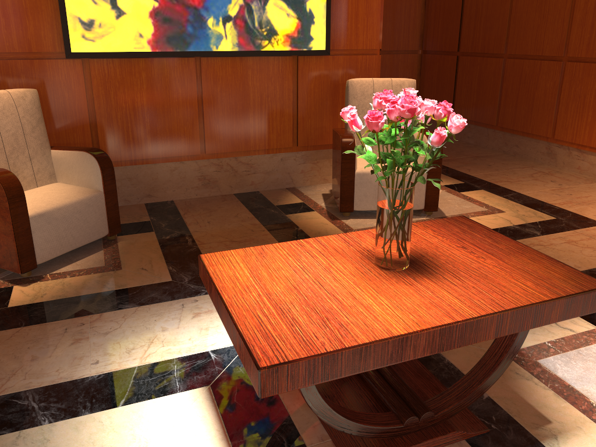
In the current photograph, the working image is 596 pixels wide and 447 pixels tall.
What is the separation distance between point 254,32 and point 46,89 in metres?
1.56

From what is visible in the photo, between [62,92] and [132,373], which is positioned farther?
[62,92]

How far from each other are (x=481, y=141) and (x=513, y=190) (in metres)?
1.94

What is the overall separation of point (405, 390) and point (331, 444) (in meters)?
0.31

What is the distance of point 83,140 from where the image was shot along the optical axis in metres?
3.80

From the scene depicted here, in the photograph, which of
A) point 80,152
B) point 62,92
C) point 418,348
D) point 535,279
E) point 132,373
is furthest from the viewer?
point 62,92

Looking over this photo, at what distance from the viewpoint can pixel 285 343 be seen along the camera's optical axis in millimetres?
1315

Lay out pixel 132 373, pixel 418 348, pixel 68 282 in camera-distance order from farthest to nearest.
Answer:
1. pixel 68 282
2. pixel 132 373
3. pixel 418 348

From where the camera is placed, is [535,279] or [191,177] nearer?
[535,279]

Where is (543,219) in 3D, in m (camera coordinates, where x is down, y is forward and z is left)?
(0.12, 3.78, -1.80)

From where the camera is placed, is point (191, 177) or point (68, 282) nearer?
point (68, 282)

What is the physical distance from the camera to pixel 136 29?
12.0 ft

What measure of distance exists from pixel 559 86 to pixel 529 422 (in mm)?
4232

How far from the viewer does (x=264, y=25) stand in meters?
3.98

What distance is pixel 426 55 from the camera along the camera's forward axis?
23.1ft

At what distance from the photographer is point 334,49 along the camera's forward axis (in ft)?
14.2

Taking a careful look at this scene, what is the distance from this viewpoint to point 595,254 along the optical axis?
318 cm

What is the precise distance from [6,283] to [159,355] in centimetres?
119

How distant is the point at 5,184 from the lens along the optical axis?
8.77 feet

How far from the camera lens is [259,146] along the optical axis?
14.2 feet

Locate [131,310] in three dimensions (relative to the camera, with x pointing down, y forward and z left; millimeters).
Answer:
(527, 2525, 816)

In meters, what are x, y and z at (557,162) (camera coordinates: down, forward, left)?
(-0.42, 5.28, -2.66)

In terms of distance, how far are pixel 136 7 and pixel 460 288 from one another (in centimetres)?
307
